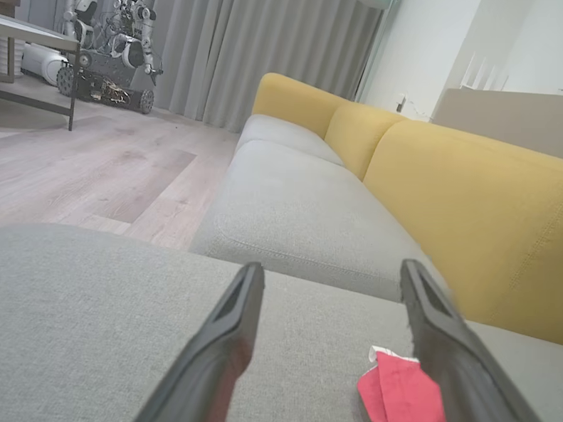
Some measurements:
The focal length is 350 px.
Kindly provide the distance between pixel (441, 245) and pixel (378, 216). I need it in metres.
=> 0.19 meters
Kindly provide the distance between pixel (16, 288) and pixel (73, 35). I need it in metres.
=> 3.40 meters
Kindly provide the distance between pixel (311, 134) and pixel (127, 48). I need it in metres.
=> 1.71 meters
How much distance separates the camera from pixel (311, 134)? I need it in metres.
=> 2.52 meters
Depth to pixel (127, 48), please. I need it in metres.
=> 3.05 meters
